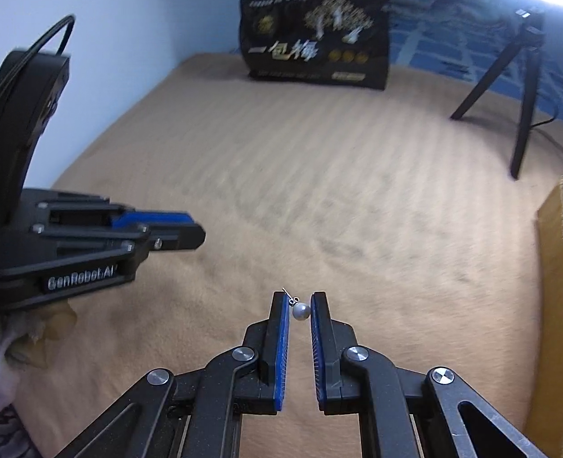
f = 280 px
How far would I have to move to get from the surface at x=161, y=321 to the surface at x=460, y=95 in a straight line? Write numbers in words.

forty-nine centimetres

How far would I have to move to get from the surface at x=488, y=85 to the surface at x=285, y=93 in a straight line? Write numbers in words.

twenty-nine centimetres

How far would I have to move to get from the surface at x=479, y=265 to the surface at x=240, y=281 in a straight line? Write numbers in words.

twenty centimetres

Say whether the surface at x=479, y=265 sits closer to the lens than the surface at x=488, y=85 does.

yes

